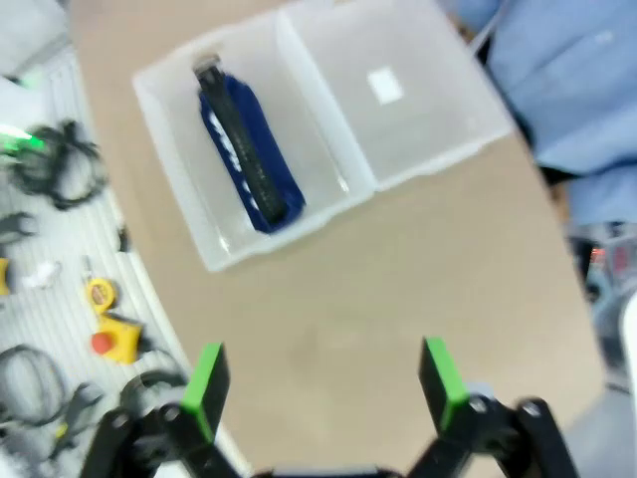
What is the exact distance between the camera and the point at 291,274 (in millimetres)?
477

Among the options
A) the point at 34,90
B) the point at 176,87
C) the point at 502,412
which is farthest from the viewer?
the point at 34,90

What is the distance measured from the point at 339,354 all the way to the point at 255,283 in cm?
14.8

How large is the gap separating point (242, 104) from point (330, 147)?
132mm

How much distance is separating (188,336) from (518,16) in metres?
0.667

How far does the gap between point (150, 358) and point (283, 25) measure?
23.40 inches

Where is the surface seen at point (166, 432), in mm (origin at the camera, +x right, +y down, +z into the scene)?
(-44, 54, 89)

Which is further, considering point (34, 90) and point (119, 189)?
point (34, 90)

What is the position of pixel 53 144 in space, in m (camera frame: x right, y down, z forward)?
(-0.557, -0.211, 0.591)

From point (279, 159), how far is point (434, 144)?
21.9 cm

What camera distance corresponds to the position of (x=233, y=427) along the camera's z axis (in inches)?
18.44

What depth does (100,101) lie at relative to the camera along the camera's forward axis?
18.95 inches

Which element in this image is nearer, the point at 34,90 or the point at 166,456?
the point at 166,456

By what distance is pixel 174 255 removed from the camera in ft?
1.562

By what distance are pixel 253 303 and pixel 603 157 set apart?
54.6 centimetres

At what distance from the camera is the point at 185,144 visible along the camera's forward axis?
0.478 metres

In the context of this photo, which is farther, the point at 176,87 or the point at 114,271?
the point at 114,271

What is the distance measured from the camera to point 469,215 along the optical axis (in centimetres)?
48.3

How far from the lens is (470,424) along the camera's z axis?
0.085 m

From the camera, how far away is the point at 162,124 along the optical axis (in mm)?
450

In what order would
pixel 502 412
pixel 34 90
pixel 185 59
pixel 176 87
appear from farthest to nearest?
1. pixel 34 90
2. pixel 176 87
3. pixel 185 59
4. pixel 502 412

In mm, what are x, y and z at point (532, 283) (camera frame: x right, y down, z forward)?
(324, 57, 481)

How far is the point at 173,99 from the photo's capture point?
480mm
